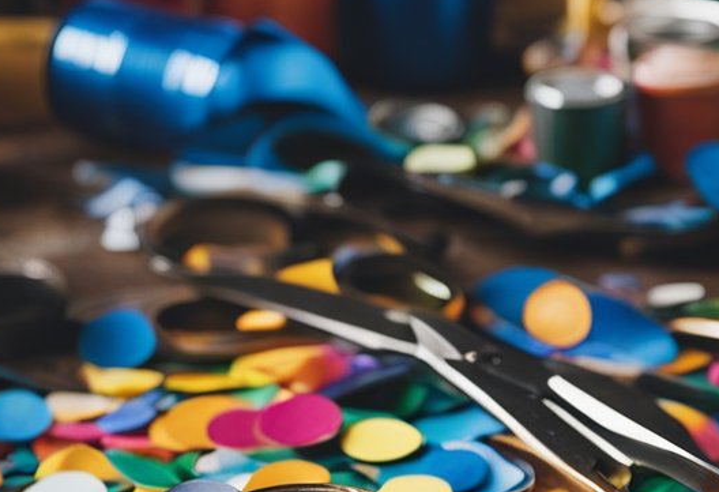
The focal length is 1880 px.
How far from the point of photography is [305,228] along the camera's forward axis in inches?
28.9

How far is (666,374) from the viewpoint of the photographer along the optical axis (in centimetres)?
62

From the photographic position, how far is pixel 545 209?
72 centimetres

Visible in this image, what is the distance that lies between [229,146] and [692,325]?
26cm

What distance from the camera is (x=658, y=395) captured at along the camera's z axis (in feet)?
1.96

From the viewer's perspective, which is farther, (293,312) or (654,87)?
(654,87)

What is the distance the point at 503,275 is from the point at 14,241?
21 cm

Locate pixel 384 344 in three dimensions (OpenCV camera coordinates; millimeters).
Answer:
(8, 32, 613)

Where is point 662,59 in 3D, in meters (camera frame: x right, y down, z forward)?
(0.13, -0.08, 0.80)

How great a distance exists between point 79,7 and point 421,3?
6.2 inches

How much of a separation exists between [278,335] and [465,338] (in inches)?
2.9

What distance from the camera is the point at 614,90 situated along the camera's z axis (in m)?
0.77

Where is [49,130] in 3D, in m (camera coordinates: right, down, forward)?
(-0.14, -0.05, 0.87)

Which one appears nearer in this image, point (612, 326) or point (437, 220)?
point (612, 326)

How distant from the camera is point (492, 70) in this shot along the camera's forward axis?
91cm

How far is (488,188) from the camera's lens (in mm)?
734

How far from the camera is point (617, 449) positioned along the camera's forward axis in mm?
543

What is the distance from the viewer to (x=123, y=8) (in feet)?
2.77

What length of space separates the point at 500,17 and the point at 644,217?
0.28 meters

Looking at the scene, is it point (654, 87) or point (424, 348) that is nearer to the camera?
point (424, 348)

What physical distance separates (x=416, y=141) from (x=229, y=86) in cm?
9
